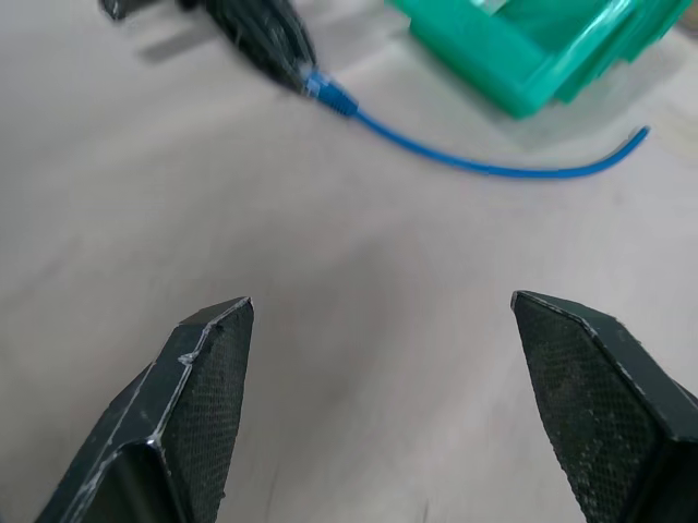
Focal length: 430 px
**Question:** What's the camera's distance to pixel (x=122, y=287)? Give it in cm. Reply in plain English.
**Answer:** The camera depth at pixel (x=122, y=287) is 15.8 cm.

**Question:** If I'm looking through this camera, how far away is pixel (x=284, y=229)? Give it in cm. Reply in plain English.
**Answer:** From where the picture was taken, pixel (x=284, y=229) is about 17.9 cm away.

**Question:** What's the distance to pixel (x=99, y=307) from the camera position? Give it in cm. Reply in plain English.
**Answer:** The range from the camera to pixel (x=99, y=307) is 15.3 cm.

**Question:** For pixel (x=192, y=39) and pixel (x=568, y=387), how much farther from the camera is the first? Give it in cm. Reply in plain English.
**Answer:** From the camera, pixel (x=192, y=39) is more distant than pixel (x=568, y=387) by 16.0 cm.

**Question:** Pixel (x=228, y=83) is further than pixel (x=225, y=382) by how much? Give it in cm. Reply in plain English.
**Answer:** Along the optical axis, pixel (x=228, y=83) is offset behind pixel (x=225, y=382) by 14.4 cm.

